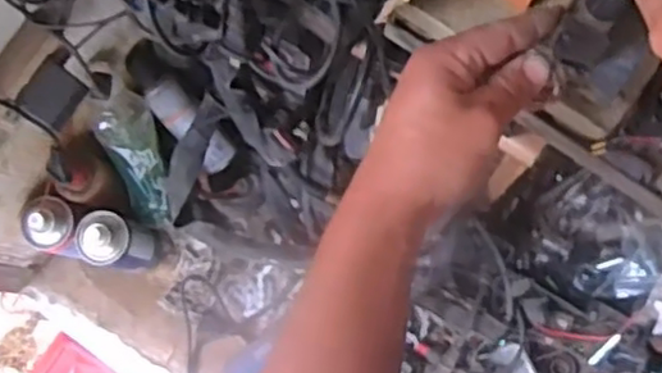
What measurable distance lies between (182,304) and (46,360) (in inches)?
11.96

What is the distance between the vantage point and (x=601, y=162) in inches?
20.92

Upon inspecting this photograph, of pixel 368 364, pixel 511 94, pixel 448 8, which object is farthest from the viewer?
pixel 448 8

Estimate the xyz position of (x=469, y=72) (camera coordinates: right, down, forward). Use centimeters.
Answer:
(7.2, -5.9, 42.4)

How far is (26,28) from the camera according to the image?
75.7 cm

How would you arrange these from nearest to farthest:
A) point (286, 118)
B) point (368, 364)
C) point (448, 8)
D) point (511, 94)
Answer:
point (368, 364), point (511, 94), point (448, 8), point (286, 118)

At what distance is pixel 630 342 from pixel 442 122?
0.668m

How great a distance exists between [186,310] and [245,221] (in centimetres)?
14.2

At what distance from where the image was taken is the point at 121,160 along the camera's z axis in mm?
954

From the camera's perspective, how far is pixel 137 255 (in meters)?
1.051

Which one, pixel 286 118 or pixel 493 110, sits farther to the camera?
pixel 286 118

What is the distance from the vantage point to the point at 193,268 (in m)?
1.073

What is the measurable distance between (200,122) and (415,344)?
14.94 inches

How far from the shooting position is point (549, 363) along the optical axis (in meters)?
1.024

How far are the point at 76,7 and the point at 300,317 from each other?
530 mm

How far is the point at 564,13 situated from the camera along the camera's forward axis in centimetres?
44.3

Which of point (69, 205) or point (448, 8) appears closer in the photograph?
point (448, 8)

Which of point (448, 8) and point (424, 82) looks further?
point (448, 8)

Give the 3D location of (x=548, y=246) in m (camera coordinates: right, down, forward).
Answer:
(0.273, 0.076, 1.016)

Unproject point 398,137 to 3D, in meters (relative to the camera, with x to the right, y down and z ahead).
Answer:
(0.034, -0.024, 0.411)

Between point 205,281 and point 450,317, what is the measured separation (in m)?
0.323

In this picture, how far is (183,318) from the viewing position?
1.065m

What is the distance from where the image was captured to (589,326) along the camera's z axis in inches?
40.06
